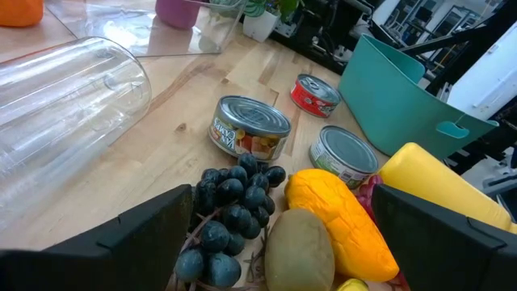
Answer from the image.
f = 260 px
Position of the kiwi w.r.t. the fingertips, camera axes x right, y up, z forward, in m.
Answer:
(0.016, -0.048, 0.066)
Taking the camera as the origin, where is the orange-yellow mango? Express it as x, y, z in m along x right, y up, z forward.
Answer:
(0.064, -0.054, 0.212)
